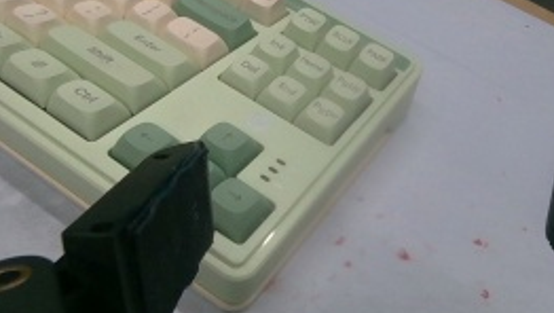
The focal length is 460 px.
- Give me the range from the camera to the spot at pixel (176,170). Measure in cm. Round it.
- approximately 9 cm
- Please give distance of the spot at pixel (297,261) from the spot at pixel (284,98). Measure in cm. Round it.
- approximately 7 cm
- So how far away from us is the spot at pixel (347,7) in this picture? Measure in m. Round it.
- approximately 0.32 m
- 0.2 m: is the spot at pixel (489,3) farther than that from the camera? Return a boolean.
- true
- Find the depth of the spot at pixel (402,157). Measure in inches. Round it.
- approximately 9 in
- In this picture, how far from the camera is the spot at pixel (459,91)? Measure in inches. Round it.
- approximately 11 in
